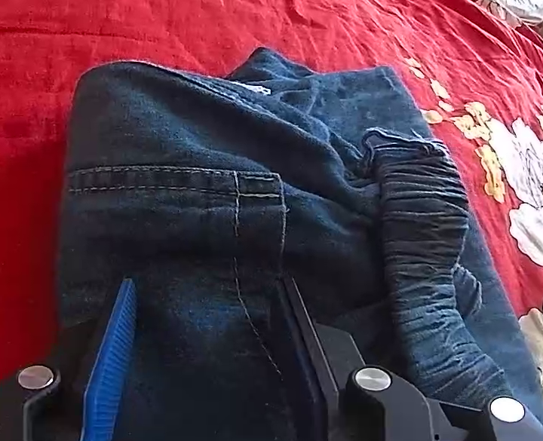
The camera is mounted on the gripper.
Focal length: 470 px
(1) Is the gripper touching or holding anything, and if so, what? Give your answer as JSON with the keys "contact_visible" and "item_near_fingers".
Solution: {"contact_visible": "unclear", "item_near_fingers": "dark blue denim fabric"}
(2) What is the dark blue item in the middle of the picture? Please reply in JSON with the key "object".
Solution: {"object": "folded denim garment"}
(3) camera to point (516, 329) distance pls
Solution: 8.1 inches
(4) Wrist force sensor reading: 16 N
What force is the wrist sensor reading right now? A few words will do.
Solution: 16 N
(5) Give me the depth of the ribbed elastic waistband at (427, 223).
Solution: 5.6 inches
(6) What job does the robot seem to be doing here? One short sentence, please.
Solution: It seems to be folding or handling a piece of denim clothing.
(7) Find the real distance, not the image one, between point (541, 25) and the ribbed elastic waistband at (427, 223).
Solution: 69.7 inches
